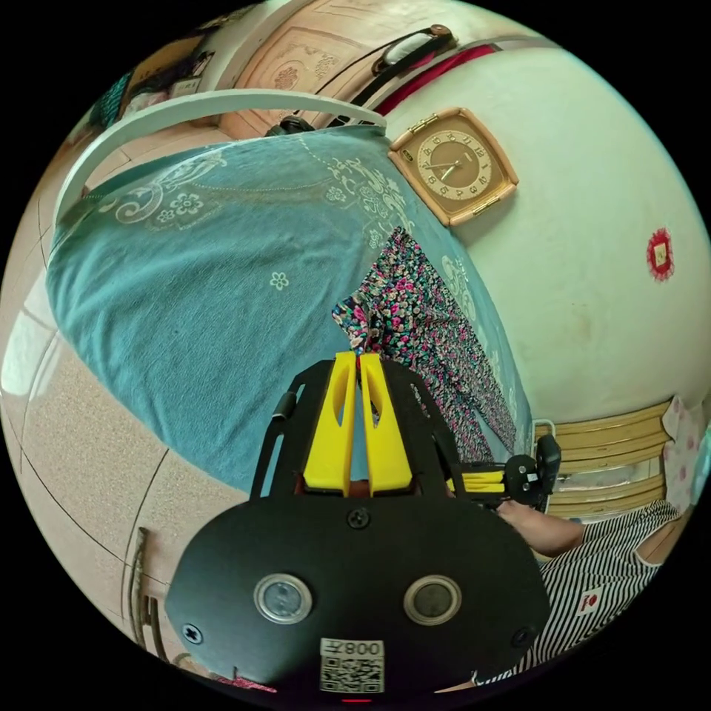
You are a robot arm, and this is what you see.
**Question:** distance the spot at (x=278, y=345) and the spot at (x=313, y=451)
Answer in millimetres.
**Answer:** 182 mm

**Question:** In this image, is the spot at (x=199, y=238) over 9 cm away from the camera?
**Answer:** Yes

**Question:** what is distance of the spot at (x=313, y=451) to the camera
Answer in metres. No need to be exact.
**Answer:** 0.07 m

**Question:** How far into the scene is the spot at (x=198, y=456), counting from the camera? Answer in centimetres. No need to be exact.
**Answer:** 15 cm

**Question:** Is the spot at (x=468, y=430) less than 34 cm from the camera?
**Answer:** No

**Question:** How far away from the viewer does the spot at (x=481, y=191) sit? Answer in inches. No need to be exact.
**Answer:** 22 in

